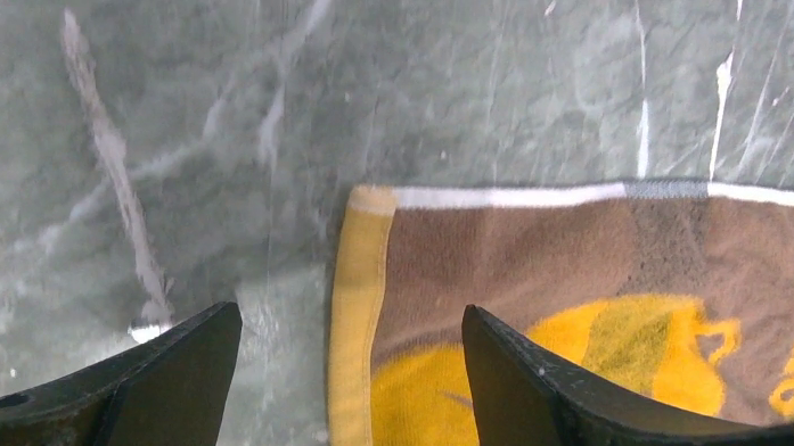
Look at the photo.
what is distance of the towel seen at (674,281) to the camera
[cm]
22.3
For alignment with the towel, would you move the gripper left or right?
right
